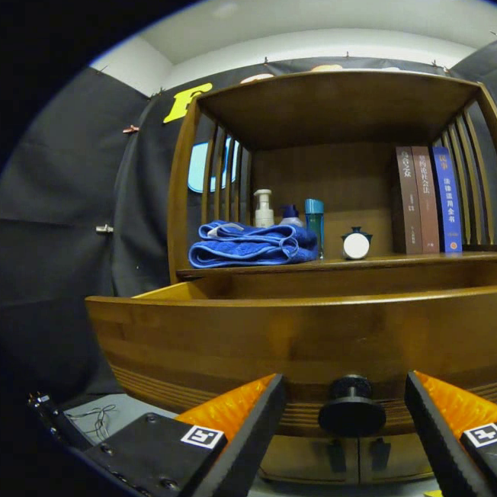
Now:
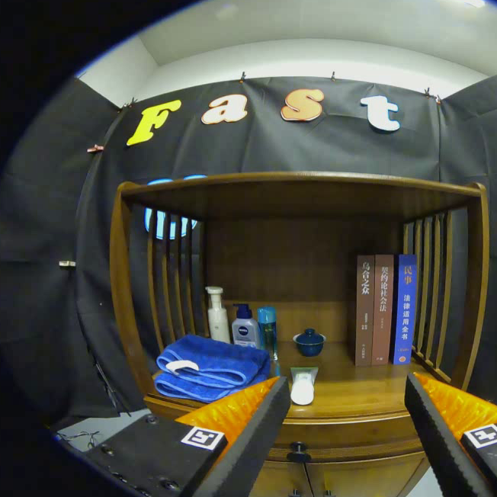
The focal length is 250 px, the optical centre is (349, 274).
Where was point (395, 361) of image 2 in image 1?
[447, 248]
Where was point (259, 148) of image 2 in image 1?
hidden
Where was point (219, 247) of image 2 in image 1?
[266, 170]
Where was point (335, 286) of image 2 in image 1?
[376, 195]
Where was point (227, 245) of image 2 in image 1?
[273, 168]
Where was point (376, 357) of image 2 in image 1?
[426, 242]
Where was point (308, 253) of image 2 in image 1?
[350, 168]
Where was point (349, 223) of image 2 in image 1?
[384, 143]
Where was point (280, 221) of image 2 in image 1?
[322, 144]
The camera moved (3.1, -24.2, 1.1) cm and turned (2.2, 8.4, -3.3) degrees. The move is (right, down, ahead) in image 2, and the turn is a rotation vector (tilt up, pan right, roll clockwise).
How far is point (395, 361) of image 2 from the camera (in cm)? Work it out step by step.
In image 1: (447, 248)
Lens distortion: too large to triangulate
Estimated depth ≈ 48.4 cm
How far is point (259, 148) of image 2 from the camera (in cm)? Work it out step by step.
In image 1: hidden, so can't triangulate
Estimated depth ≈ 85.7 cm
